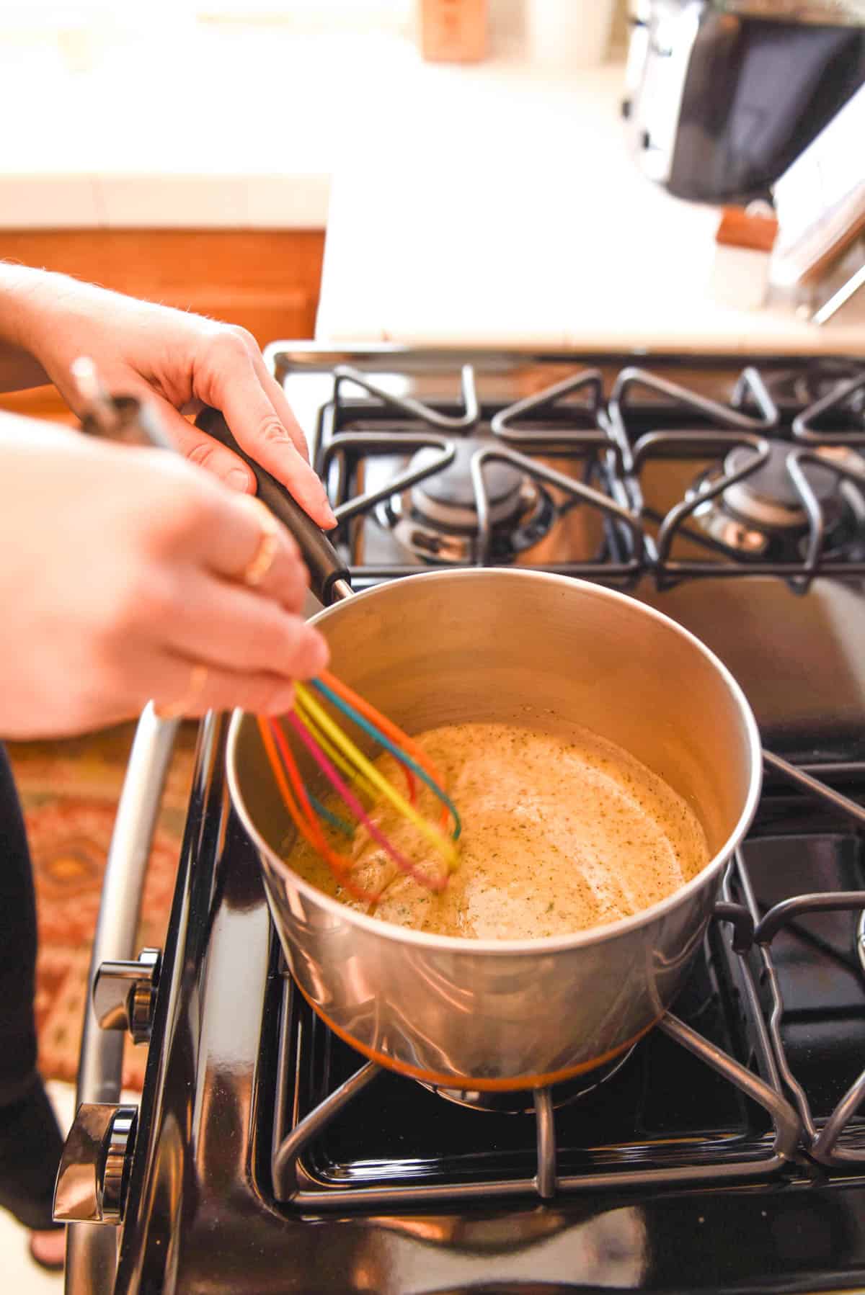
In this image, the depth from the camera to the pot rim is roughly 393 millimeters.
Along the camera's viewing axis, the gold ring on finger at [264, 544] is 388 millimeters out.
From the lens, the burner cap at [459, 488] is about 692 millimeters away.
